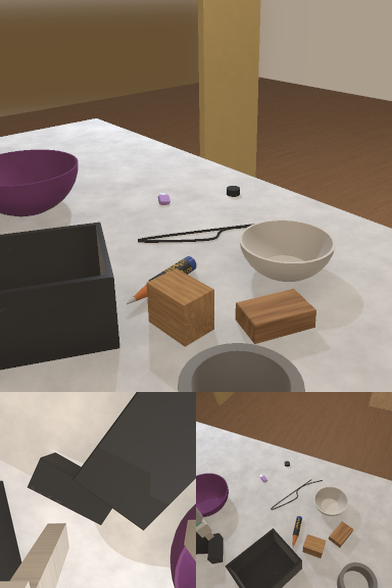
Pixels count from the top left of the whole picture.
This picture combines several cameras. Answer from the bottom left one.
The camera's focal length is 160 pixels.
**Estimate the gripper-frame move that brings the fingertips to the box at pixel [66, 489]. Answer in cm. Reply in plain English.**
The fingertips need to go 4.9 cm to the left, 1.2 cm up and 4.8 cm forward.

